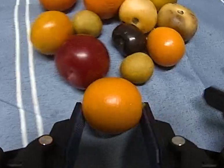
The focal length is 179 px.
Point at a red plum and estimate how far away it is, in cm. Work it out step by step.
Position in the image: (82, 61)
Edges: (59, 74), (104, 46)
Apparent size = sqrt((104 - 59)^2 + (74 - 46)^2) = 53 px
True size ≈ 3.8 cm
Distance from the camera = focal length * true size / apparent size = 179 * 3.8 / 53 = 12.8 cm
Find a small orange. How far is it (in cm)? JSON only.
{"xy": [112, 105], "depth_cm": 9.9}
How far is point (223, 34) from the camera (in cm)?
20.4
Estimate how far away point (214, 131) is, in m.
0.132
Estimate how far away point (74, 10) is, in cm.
18.8
